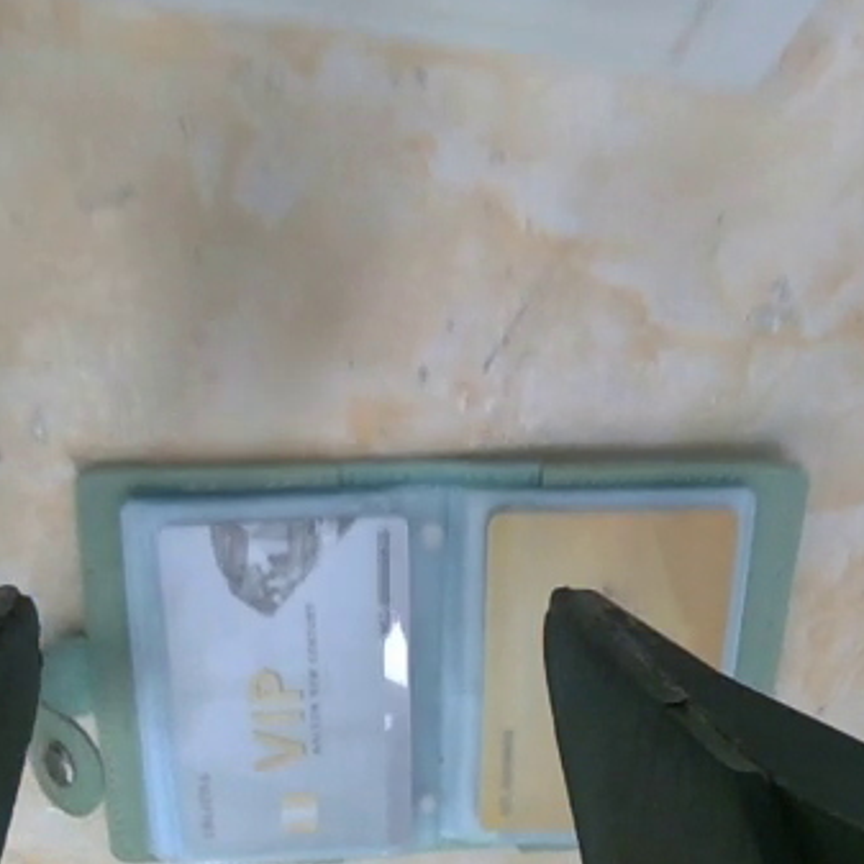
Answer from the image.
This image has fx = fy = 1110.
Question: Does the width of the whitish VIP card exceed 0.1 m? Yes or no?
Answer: no

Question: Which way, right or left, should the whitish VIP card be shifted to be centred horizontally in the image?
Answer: right

